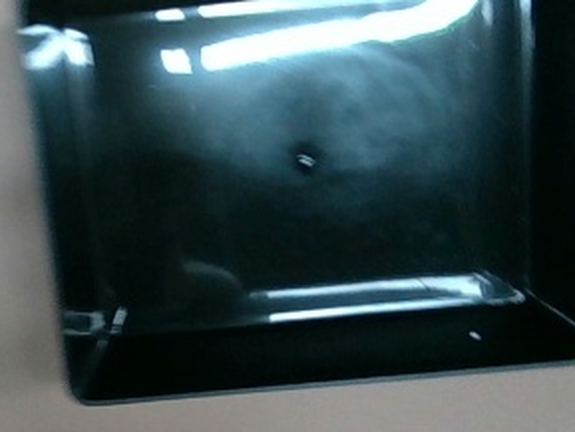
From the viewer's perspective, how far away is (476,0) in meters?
0.526

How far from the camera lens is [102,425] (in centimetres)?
55.2

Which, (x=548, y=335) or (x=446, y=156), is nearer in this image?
(x=548, y=335)

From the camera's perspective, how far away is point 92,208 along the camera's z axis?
525mm

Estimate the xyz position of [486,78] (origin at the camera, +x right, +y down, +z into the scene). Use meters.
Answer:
(0.129, -0.090, 0.536)

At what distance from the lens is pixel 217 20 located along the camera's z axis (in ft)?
1.680

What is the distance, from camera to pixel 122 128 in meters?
0.518

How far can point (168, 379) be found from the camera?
48.3cm

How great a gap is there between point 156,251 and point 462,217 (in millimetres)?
213

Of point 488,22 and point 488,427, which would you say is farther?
point 488,427

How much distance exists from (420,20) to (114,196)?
0.234 m

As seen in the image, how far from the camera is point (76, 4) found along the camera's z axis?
1.559 feet

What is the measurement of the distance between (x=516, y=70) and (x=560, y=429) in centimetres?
26.1

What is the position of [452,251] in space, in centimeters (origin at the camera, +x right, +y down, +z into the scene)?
(11.3, 2.6, 55.5)

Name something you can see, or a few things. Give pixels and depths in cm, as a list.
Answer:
- box (323, 164): 53.6 cm

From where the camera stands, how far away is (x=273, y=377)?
18.89 inches

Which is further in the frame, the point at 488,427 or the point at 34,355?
the point at 488,427

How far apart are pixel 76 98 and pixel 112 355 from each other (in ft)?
0.578
